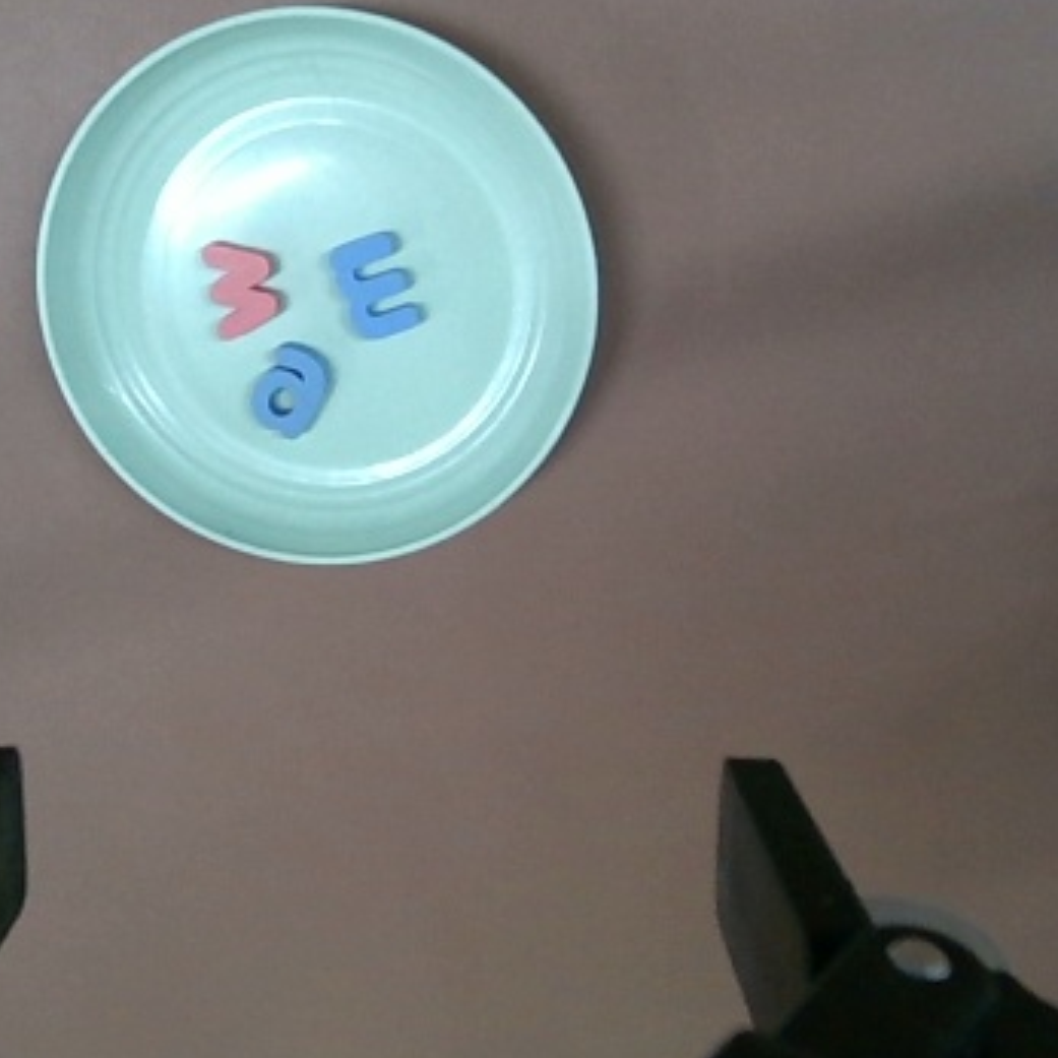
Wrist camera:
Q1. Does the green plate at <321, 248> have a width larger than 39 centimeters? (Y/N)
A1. N.

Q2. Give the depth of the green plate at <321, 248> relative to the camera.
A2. Looks like 43.3 centimeters.

